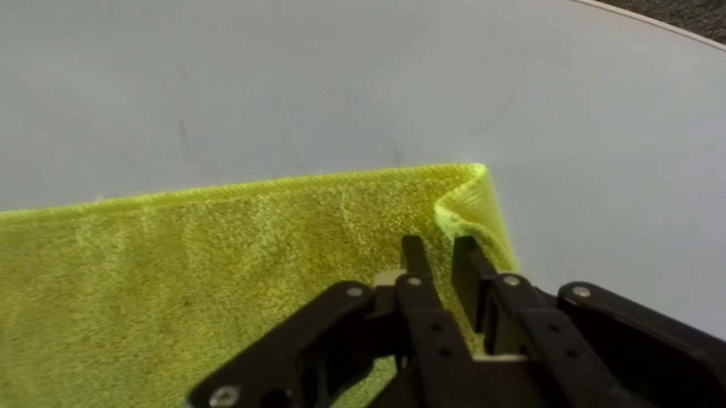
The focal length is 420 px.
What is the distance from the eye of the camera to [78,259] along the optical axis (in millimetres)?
188

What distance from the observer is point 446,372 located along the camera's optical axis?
8.2cm

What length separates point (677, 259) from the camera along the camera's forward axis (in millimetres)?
188

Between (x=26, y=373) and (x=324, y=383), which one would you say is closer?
(x=324, y=383)

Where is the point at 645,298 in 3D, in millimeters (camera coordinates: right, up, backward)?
(129, -42, -191)

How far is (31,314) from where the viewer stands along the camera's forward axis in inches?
7.64

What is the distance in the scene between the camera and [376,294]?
0.13 metres

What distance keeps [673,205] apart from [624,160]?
0.102 feet

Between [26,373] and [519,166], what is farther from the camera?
[26,373]

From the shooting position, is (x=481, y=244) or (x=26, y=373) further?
(x=26, y=373)

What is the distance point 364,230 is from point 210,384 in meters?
0.10

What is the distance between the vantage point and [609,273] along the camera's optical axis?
0.621 ft

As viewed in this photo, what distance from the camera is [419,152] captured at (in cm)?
18.0

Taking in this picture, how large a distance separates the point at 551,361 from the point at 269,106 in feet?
0.47

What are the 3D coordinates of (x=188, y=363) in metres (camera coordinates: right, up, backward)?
(-0.083, -0.074, -0.195)

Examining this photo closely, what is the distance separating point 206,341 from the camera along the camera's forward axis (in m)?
0.19

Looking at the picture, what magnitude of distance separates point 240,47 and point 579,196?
159 mm
